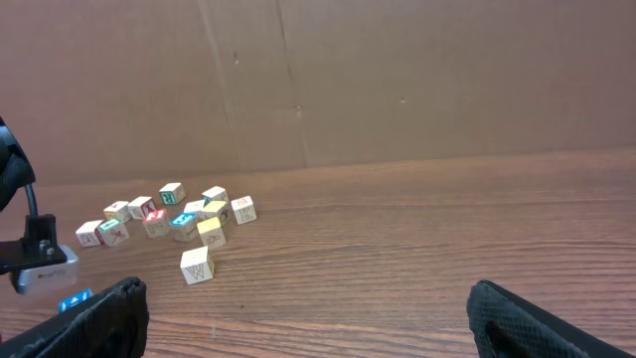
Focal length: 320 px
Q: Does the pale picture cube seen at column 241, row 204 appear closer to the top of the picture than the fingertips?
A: Yes.
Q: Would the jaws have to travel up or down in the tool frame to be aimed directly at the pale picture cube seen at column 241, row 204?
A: Down.
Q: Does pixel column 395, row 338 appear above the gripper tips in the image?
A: No.
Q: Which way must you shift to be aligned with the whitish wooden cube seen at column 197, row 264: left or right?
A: Left.
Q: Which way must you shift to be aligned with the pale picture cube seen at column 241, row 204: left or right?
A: Left.
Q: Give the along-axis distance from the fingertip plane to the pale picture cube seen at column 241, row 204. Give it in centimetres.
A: Around 36 centimetres.
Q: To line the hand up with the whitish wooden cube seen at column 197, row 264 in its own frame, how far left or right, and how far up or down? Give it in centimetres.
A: 14 centimetres to the left and 18 centimetres down.
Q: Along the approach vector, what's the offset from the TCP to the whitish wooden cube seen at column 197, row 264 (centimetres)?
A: Around 23 centimetres.
